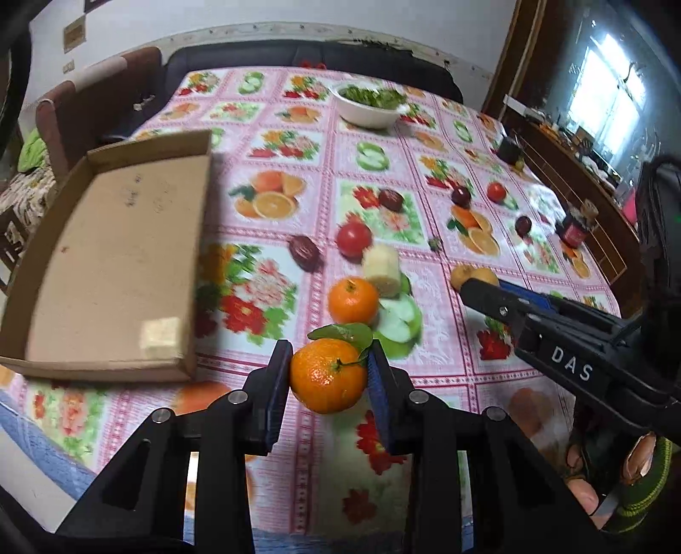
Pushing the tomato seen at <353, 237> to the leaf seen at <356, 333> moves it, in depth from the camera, closer
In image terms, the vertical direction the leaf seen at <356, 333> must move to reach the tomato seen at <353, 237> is up.
